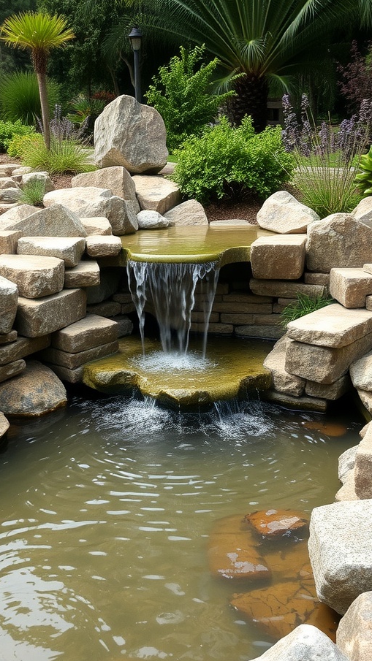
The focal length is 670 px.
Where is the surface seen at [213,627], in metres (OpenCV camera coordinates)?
(0.14, 1.47, 3.30)

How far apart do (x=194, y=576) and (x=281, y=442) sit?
1.80m

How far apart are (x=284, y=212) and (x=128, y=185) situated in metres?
2.18

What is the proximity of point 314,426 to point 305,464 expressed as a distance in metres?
0.71

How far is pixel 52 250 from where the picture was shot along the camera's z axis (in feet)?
20.9

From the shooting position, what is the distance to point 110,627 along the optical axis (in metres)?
3.32

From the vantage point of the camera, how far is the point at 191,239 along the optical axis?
7.49 m

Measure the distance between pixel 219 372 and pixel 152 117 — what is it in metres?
5.17

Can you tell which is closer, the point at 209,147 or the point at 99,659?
the point at 99,659

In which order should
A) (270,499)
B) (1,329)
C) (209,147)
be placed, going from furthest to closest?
(209,147) > (1,329) > (270,499)

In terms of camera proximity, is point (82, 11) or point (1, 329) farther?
point (82, 11)

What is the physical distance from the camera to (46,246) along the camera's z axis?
645 cm

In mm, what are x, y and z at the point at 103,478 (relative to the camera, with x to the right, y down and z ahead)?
(-589, 1054, 4773)

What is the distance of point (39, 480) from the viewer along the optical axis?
4.78 metres

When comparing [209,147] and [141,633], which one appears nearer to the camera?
[141,633]

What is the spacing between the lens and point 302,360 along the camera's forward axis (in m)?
5.64

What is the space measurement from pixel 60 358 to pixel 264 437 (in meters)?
2.09

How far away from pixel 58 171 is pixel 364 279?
5922mm

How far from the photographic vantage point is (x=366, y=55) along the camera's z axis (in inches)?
658

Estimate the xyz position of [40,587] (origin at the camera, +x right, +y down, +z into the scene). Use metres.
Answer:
(-0.80, 1.41, 3.65)

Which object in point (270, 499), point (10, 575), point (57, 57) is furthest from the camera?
point (57, 57)

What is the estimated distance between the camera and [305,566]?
3.75 m

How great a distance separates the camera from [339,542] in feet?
9.94
